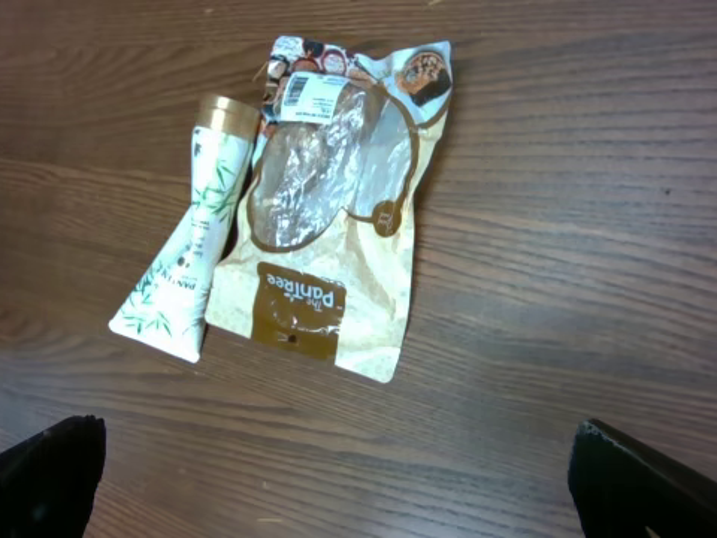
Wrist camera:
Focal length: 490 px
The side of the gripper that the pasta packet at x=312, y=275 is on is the left.
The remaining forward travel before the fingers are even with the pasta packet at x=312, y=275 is 9.4 in.
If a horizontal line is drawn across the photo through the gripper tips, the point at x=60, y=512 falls below it.
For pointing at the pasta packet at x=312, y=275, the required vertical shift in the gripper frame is down.
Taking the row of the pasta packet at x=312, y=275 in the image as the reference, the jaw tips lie below it.
